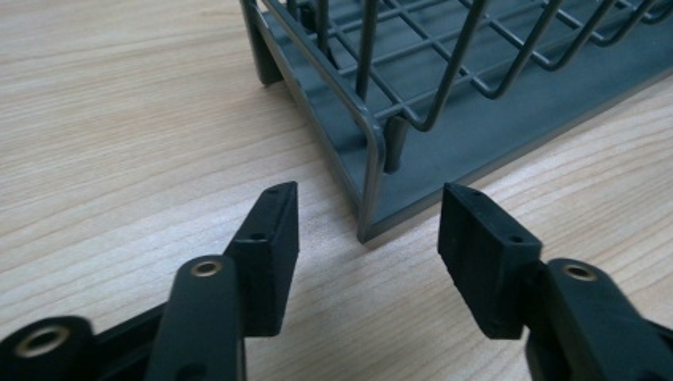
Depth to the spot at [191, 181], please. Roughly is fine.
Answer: 0.14 metres.
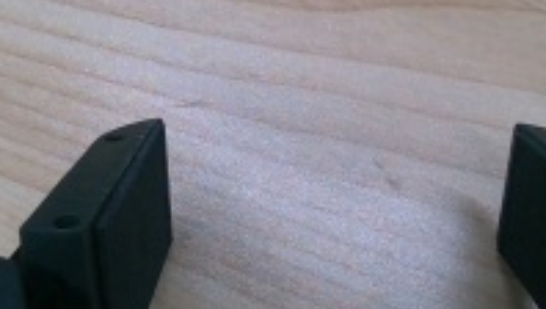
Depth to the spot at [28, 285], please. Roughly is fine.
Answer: 0.07 metres.
